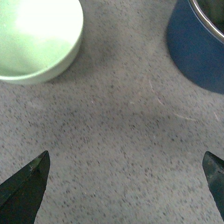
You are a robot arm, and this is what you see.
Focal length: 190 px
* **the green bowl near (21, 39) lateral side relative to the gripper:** left
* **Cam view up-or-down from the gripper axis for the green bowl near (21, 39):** up
